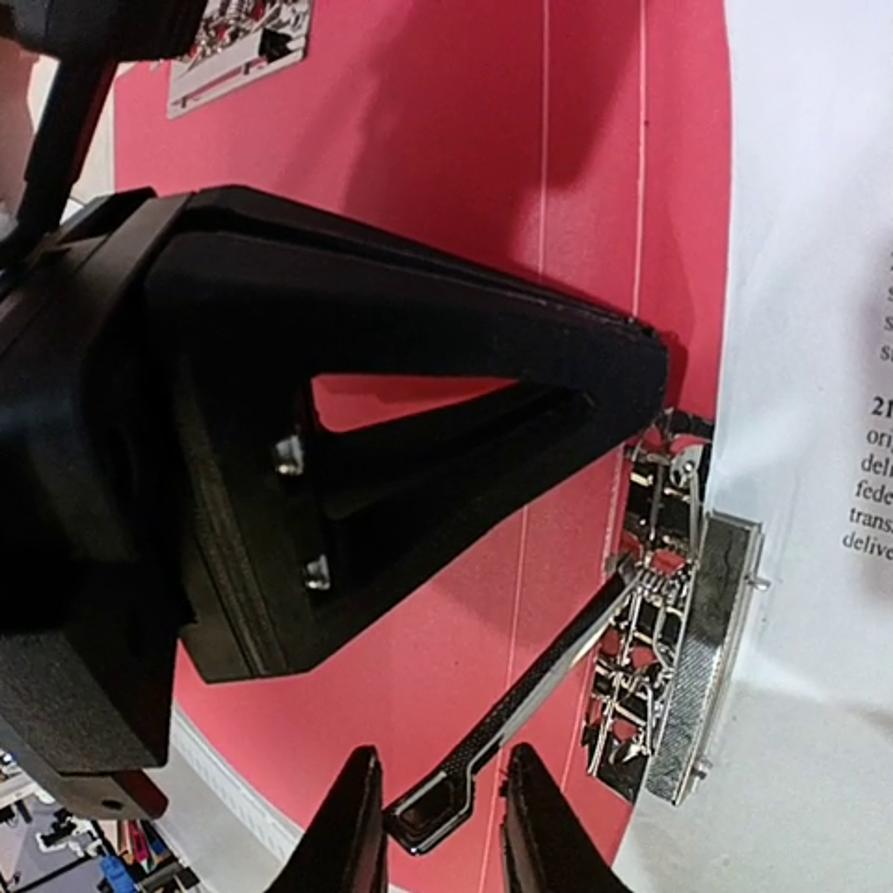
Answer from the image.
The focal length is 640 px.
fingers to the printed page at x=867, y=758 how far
0.080 m
